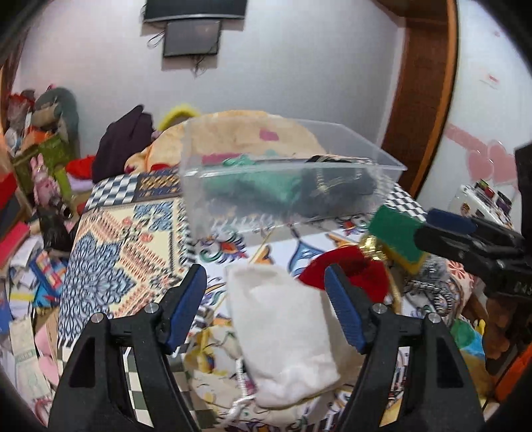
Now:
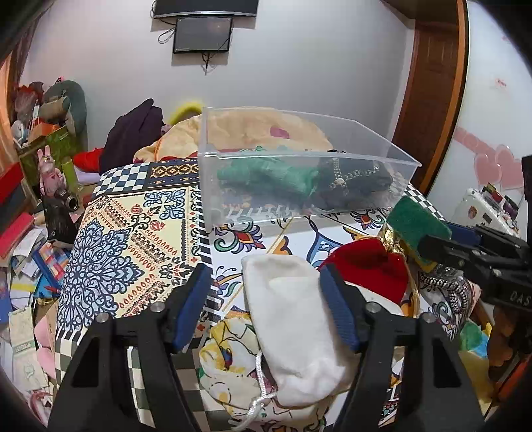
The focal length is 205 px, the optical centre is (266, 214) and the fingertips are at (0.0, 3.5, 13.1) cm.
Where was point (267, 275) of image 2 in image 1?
[249, 284]
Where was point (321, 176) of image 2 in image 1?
[304, 183]
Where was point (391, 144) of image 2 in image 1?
[377, 148]
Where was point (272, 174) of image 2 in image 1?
[254, 185]
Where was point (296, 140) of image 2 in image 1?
[285, 143]
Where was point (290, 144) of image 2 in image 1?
[278, 147]
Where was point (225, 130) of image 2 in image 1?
[214, 135]
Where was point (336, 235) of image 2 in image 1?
[319, 243]
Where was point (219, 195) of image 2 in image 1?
[205, 207]
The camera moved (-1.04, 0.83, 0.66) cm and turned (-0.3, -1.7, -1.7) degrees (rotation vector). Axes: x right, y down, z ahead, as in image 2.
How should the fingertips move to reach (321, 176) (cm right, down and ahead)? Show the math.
Same point in image 1: (304, 183)
Lens distortion: too large to triangulate
Estimated depth: about 17.7 cm
Right of the camera: about 5.0 cm
Down from the camera: about -3.4 cm
Offset = (right, down, depth) - fingertips = (5.0, -3.4, 17.7) - (0.0, 3.5, 13.1) = (5.0, -6.9, 4.6) cm
Would closing now pinch that exact spot? no
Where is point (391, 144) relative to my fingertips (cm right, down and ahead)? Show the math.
Same point in image 1: (377, 148)
Lens distortion: too large to triangulate
Estimated depth: about 24.3 cm
Right of the camera: about 18.1 cm
Down from the camera: about -10.1 cm
Offset = (right, down, depth) - fingertips = (18.1, -10.1, 24.3) - (0.0, 3.5, 13.1) = (18.1, -13.6, 11.2) cm
Would closing now pinch that exact spot? no
